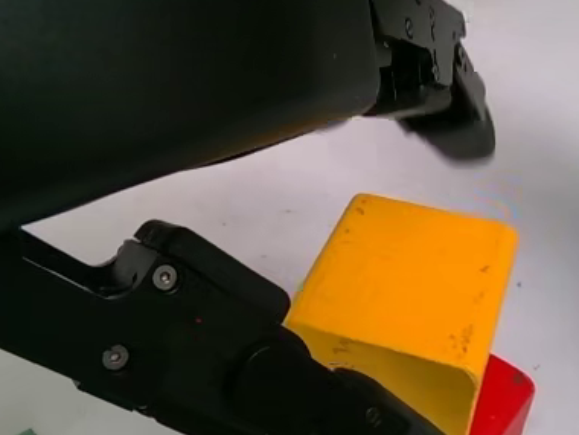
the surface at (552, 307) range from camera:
23 centimeters
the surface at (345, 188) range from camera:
28 centimeters
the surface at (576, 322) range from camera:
22 centimeters
